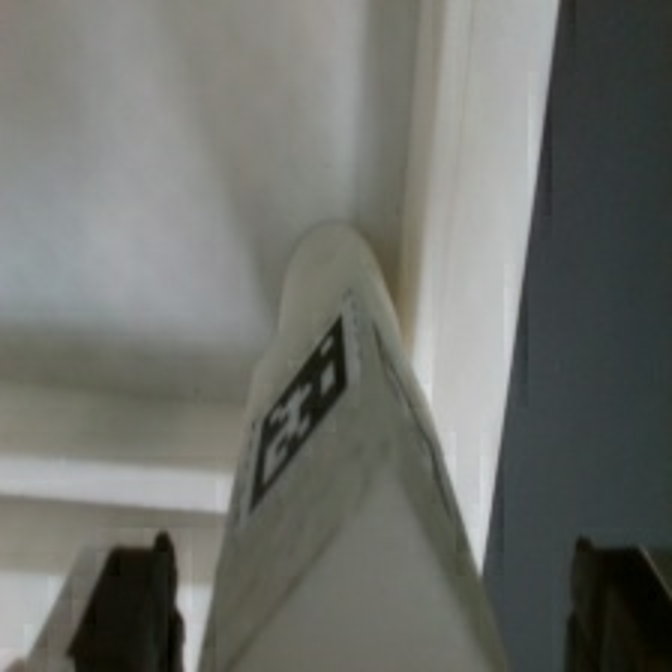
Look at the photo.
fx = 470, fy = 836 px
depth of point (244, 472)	9 centimetres
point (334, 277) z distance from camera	11 centimetres
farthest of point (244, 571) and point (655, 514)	Point (655, 514)
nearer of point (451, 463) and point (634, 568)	Point (634, 568)
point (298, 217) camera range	14 centimetres
